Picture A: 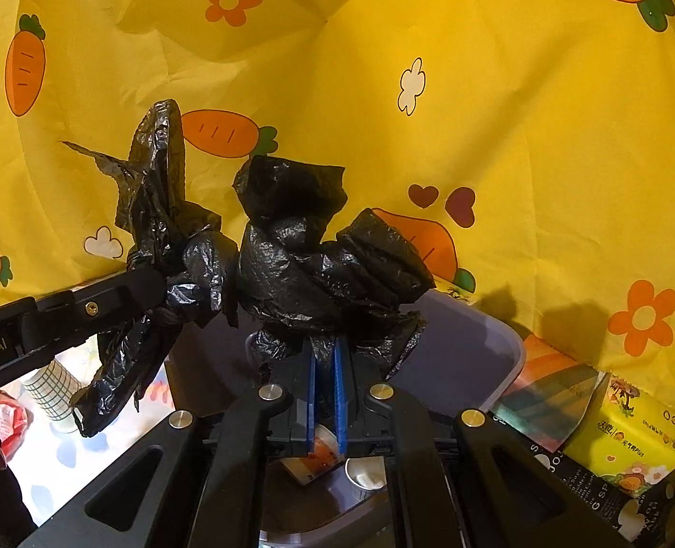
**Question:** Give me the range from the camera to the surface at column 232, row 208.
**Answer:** 46.6 centimetres

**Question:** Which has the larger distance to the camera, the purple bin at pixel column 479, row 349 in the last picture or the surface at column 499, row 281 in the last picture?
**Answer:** the surface at column 499, row 281 in the last picture

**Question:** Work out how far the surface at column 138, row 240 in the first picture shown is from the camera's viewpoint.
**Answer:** 11.3 centimetres

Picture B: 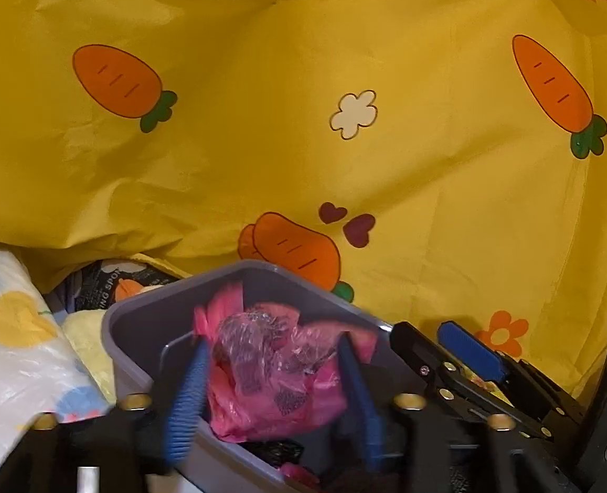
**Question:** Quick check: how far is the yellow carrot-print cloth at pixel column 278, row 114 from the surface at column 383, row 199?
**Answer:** 18.2 centimetres

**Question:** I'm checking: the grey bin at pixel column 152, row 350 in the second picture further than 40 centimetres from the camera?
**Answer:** no

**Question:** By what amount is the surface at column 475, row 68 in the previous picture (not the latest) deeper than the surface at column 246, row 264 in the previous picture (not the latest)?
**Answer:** 10.8 centimetres

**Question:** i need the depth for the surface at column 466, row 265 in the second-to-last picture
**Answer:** 34.9 centimetres

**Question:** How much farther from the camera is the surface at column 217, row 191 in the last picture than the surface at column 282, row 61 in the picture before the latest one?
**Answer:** 11.4 centimetres

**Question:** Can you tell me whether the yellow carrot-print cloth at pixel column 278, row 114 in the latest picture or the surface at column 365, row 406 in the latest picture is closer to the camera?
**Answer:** the surface at column 365, row 406 in the latest picture

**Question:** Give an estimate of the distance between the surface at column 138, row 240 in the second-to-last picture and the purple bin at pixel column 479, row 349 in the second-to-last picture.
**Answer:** 25.5 centimetres

